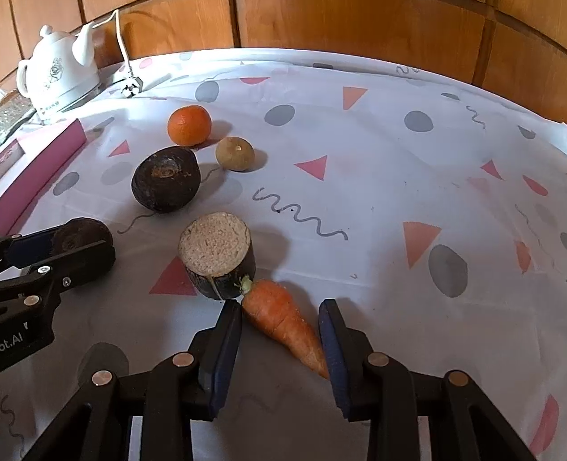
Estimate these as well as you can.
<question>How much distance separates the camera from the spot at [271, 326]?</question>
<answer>111 mm.</answer>
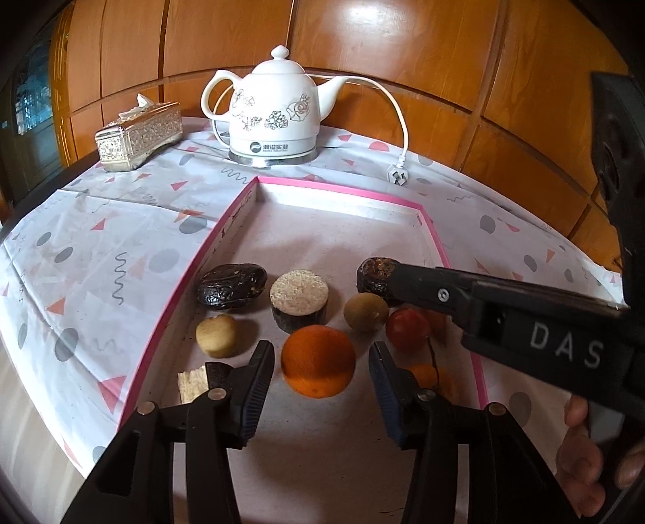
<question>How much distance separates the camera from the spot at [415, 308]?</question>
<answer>176 mm.</answer>
